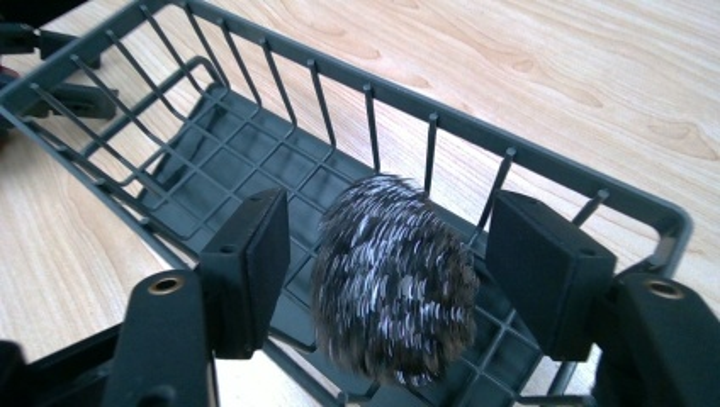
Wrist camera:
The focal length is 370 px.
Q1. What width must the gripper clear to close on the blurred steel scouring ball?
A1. 4.1cm.

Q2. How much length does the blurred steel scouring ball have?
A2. 6.4cm.

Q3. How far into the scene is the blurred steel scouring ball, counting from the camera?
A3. 10.0cm.

